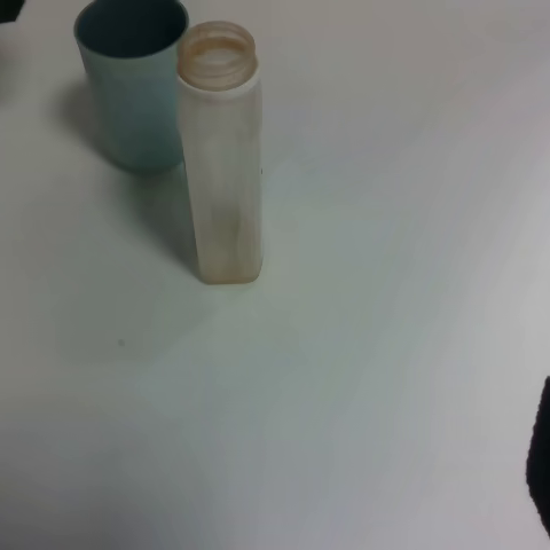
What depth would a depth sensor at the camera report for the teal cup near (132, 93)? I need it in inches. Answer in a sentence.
The teal cup near (132, 93) sits about 16.4 in away.

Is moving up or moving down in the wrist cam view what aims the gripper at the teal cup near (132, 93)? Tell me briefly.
In the picture, up.

